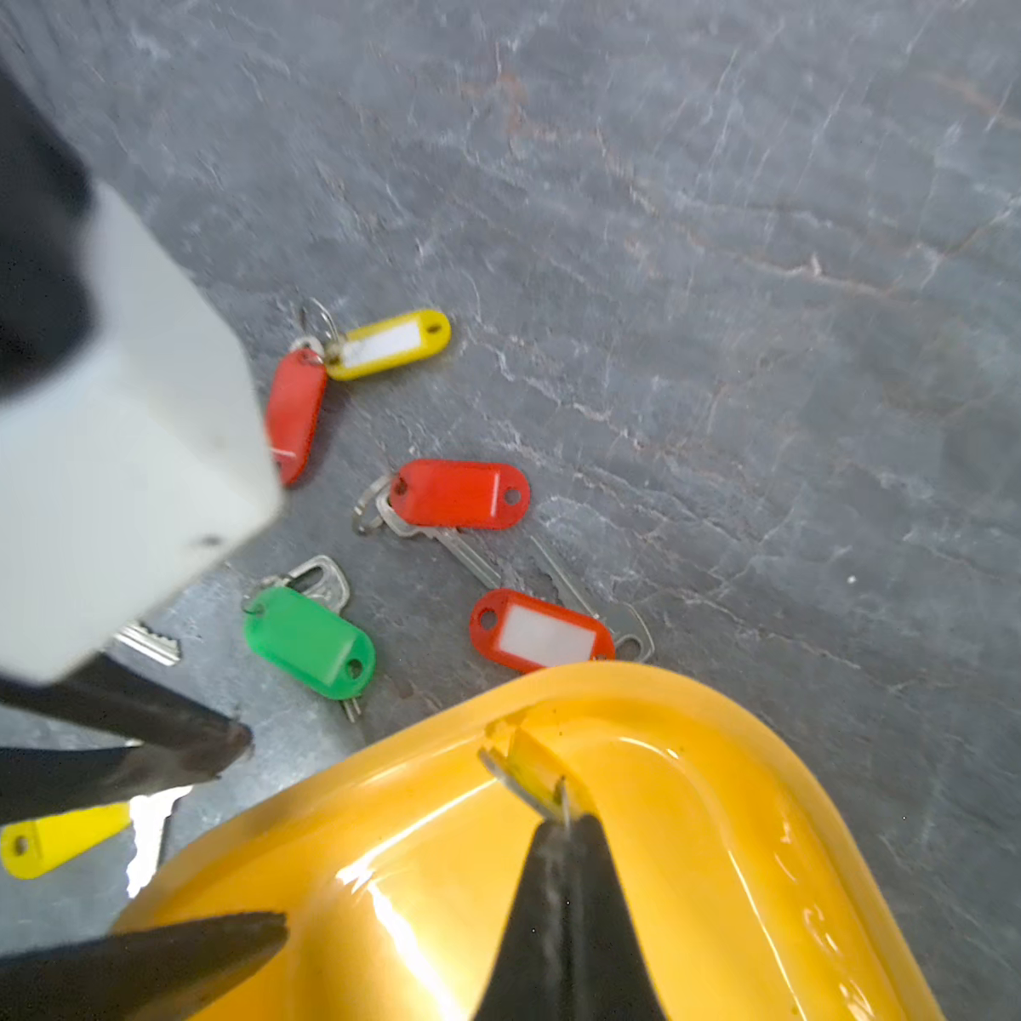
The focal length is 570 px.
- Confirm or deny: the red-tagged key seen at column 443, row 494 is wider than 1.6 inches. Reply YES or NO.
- NO
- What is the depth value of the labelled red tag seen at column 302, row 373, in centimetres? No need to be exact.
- 21 centimetres
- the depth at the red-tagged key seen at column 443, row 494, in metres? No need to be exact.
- 0.20 metres
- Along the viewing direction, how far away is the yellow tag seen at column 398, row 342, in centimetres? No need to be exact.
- 21 centimetres
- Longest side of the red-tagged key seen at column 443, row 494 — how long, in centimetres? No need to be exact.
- 5 centimetres
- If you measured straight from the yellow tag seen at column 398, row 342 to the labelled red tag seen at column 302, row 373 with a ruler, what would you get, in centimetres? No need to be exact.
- 4 centimetres
